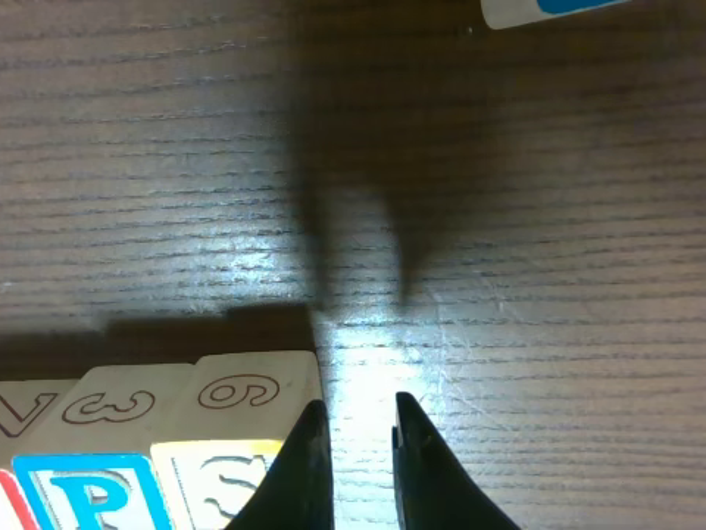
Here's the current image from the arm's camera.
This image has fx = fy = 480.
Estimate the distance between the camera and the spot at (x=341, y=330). 11 cm
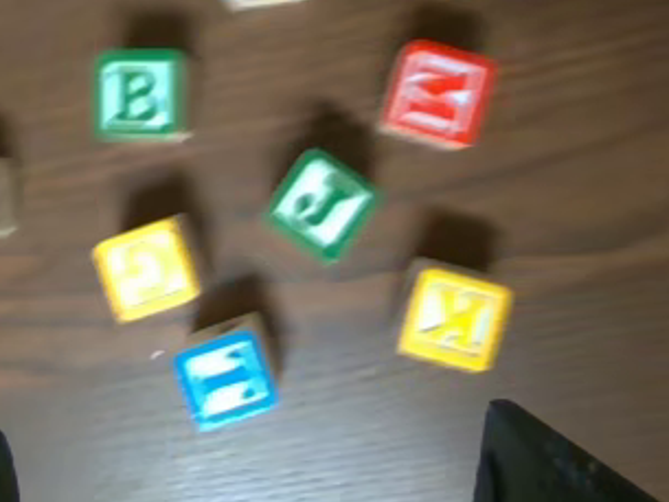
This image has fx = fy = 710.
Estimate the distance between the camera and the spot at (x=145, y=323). 28 cm
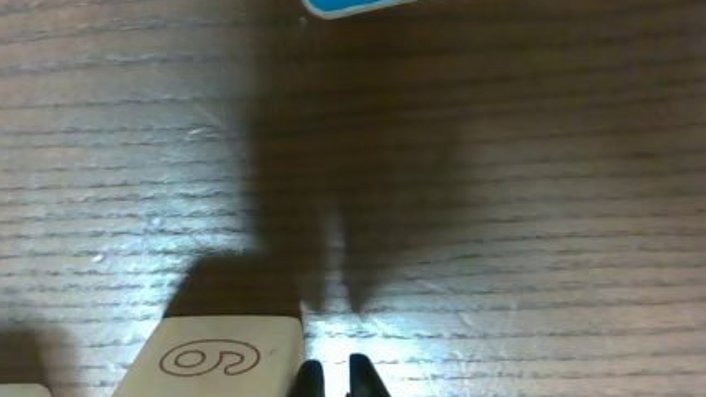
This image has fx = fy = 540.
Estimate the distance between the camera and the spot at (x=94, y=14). 9 cm
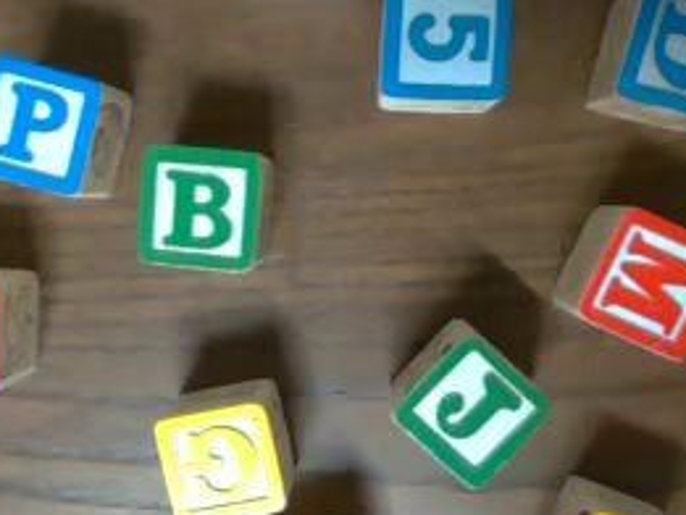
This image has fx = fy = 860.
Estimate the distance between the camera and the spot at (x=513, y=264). 24 cm
